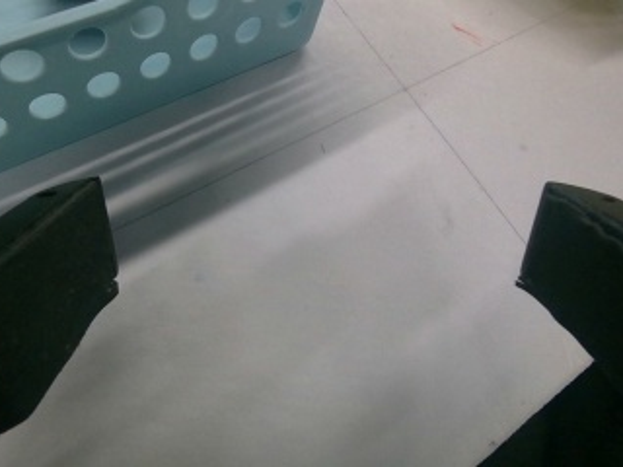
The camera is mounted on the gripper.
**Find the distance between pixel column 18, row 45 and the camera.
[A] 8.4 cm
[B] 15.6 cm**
[A]

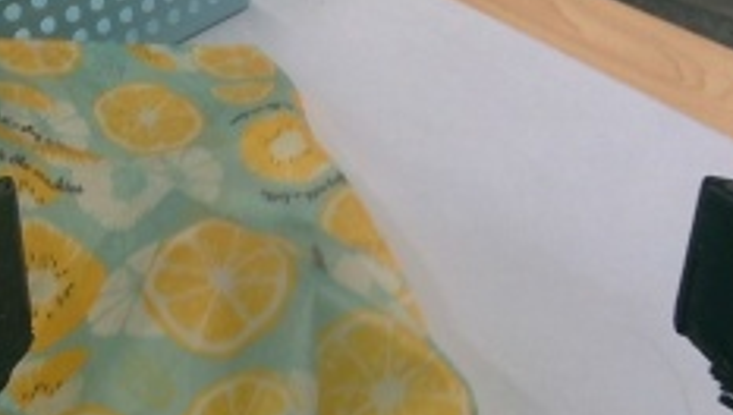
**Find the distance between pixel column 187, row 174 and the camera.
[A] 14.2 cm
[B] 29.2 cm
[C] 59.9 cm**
[B]

